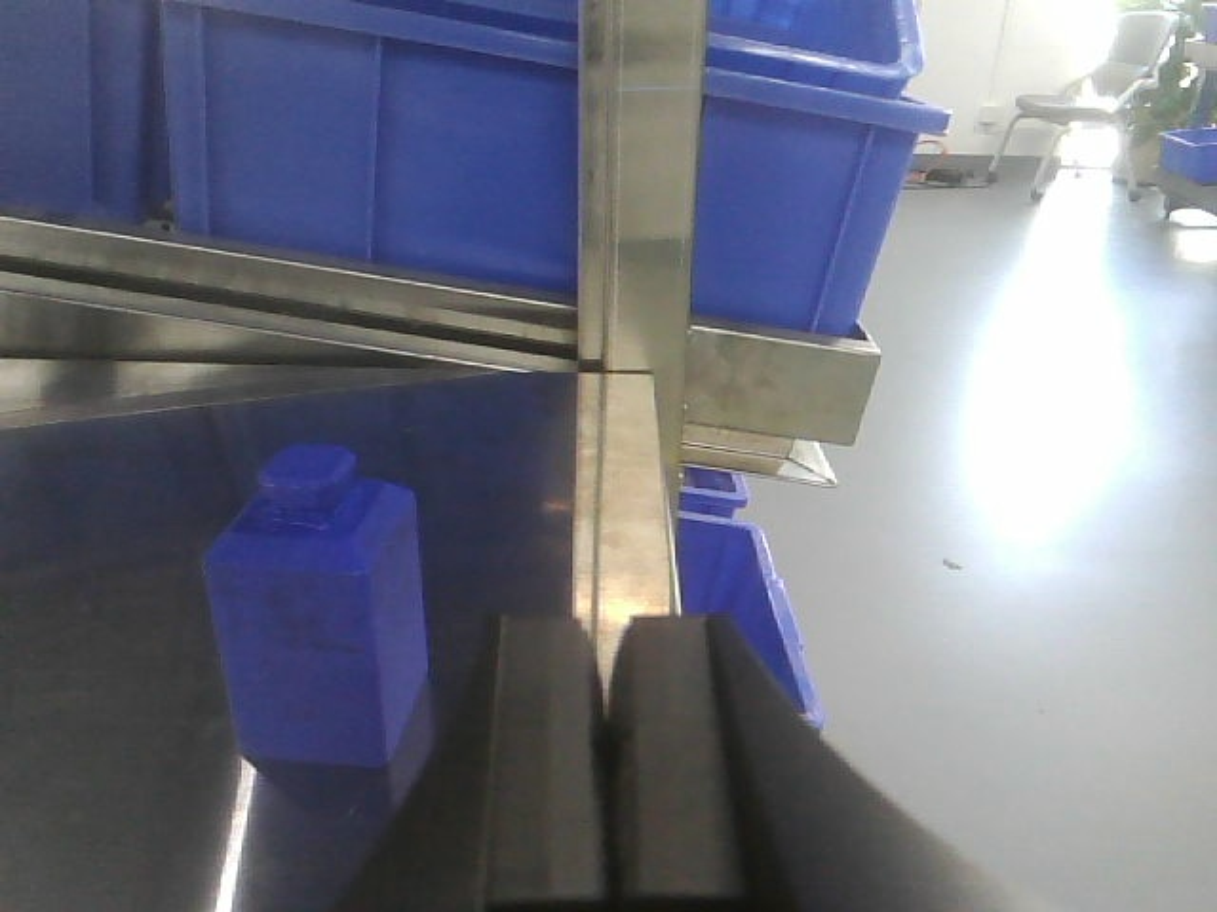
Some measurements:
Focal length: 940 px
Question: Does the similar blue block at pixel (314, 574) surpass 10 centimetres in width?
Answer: no

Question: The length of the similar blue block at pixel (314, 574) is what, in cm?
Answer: about 9.3 centimetres

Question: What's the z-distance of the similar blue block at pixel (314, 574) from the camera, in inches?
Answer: about 9.8 inches

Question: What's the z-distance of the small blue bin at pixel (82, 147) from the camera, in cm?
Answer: about 61.3 centimetres

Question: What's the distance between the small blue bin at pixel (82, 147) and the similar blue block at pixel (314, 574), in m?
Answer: about 0.499 metres

